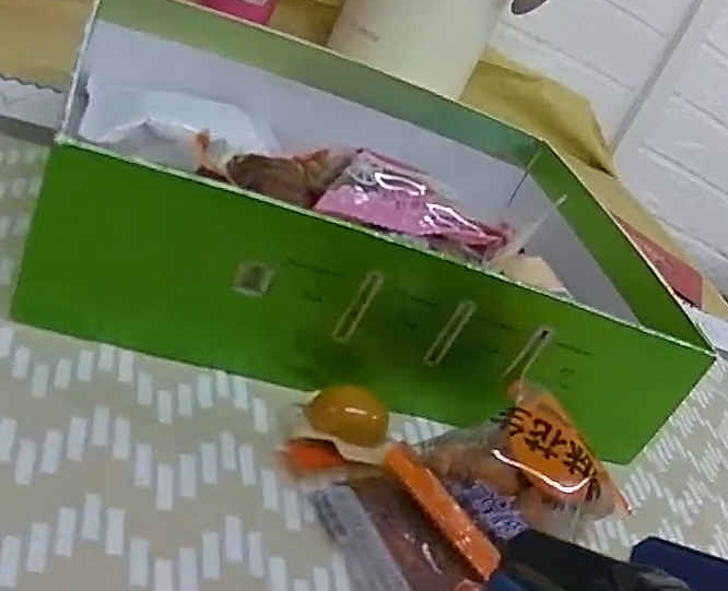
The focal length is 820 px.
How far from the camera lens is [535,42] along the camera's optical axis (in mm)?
833

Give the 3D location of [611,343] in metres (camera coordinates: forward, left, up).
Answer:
(0.310, -0.098, -0.017)

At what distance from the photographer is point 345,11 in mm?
704

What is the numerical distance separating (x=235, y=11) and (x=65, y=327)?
1.578 feet

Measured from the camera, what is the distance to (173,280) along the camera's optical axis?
25.6cm

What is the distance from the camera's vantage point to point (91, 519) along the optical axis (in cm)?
20.5

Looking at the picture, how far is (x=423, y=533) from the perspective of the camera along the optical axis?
24.8 centimetres

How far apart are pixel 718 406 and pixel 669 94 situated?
53.6 centimetres

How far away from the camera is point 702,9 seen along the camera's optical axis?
2.746ft

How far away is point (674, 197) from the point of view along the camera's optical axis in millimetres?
987

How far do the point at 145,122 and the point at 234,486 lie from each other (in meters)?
0.197

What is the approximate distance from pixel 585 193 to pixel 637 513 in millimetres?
186

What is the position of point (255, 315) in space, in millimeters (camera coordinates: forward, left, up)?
(270, 36, -6)

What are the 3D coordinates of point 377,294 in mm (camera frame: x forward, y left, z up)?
(274, -5, 0)

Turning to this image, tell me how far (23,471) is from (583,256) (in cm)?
31.9

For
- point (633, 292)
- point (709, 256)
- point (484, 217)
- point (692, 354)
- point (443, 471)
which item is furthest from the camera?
point (709, 256)

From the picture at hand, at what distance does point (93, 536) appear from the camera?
0.661 feet

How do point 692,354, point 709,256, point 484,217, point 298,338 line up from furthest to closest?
point 709,256 > point 484,217 > point 692,354 > point 298,338

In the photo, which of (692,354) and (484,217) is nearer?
(692,354)

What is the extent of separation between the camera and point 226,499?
0.234m

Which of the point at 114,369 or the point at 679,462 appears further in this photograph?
the point at 679,462

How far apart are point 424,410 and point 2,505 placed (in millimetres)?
168

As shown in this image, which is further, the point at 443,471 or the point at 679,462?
the point at 679,462
